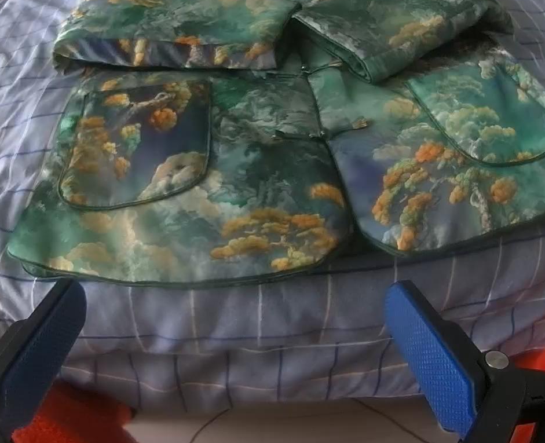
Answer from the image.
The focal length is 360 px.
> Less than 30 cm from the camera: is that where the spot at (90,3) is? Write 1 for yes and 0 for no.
0
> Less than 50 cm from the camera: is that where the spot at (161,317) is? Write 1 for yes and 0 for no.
1
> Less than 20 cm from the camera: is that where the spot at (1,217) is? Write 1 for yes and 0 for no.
0
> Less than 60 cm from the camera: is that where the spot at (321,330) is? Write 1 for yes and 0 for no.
1
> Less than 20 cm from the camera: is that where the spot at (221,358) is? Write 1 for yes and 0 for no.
0
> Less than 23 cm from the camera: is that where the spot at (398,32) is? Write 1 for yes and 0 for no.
0
